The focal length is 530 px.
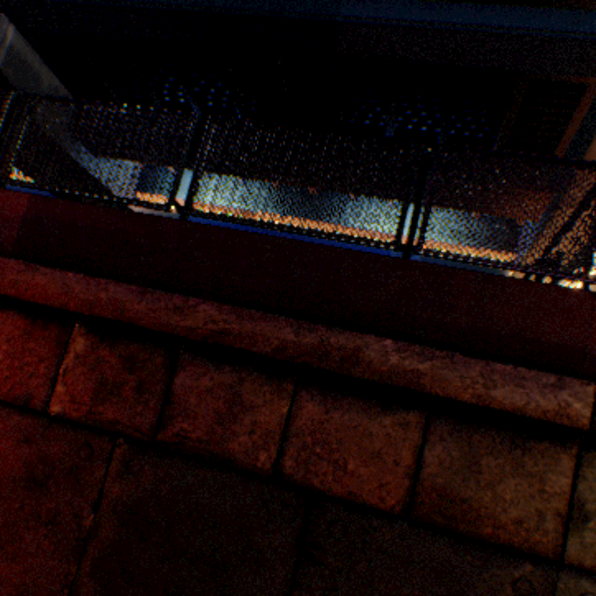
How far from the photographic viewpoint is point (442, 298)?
16.4ft

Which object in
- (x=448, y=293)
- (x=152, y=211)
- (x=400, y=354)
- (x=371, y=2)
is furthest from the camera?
(x=152, y=211)

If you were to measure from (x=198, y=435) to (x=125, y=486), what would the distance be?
34.0 inches

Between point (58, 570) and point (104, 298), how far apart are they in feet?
8.62

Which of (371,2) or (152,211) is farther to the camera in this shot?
(152,211)

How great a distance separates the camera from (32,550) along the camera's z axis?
4.90 m

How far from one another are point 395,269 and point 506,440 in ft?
6.03

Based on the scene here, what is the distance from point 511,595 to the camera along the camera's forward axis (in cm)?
410

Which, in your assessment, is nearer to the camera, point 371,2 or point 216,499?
point 216,499

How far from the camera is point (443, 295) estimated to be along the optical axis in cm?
499

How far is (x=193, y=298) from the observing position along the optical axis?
5.04 metres

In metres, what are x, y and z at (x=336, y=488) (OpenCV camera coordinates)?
(0.34, 1.67, 4.51)

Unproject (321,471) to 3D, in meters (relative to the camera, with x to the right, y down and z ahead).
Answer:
(0.21, 1.55, 4.57)

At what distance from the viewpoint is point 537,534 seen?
4146mm

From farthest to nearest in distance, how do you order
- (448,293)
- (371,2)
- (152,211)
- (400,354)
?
1. (152,211)
2. (371,2)
3. (448,293)
4. (400,354)

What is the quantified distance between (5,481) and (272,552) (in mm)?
2800

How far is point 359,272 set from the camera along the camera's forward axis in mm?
5197

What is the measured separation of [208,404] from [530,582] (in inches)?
122

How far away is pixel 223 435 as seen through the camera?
481 centimetres

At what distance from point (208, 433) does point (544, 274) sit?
11.3 ft

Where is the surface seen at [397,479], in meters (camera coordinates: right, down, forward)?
(0.85, 1.57, 4.44)

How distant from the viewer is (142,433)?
16.3 feet
